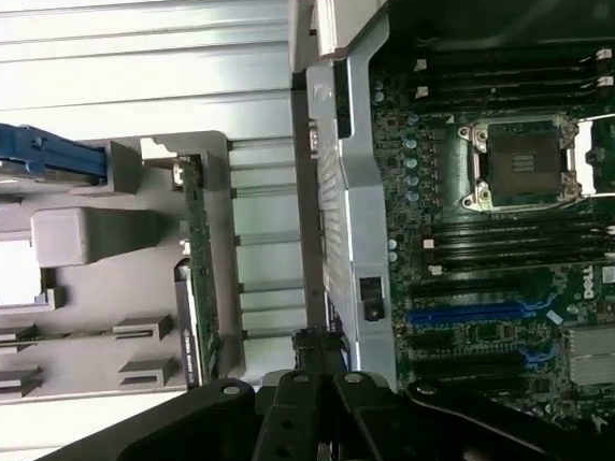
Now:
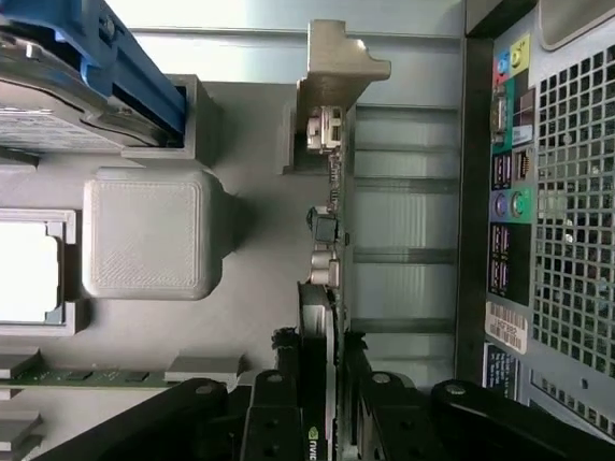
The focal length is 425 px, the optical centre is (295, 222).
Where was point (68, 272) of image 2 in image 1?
[47, 270]
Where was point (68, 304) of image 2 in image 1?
[49, 291]
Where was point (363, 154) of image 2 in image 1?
[239, 172]
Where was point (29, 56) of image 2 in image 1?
[0, 165]
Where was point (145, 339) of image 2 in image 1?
[102, 309]
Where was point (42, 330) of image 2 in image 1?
[33, 308]
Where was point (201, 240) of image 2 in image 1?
[83, 238]
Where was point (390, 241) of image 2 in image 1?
[260, 229]
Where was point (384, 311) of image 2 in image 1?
[260, 277]
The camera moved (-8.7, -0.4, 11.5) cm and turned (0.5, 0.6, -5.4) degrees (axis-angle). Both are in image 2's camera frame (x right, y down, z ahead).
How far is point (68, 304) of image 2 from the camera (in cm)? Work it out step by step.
In image 1: (49, 291)
Lens distortion: small
Without the rotation = (49, 291) rotated by (-0.5, -0.6, 5.4) degrees = (37, 271)
Parallax in y = 271 - 304 = -33 px
Pixels from centre = 271 - 222 = 49 px
Depth = (focal length * move down - pixels from centre * move ahead) / parallax = (425 * (-0.4) - 49 * 11.5) / (-33) = (-170 - 563.5) / (-33) = -733.5 / (-33) = 22.2 cm
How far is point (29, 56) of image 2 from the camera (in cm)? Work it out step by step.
In image 1: (0, 165)
Lens distortion: small
Without the rotation = (0, 165) rotated by (-0.5, -0.6, 5.4) degrees = (0, 140)
Parallax in y = 140 - 56 = 84 px
Pixels from centre = 140 - 222 = -82 px
Depth = (focal length * move down - pixels from centre * move ahead) / parallax = (425 * (-0.4) - (-82) * 11.5) / 84 = (-170 - (-943)) / 84 = 773 / 84 = 9.2 cm
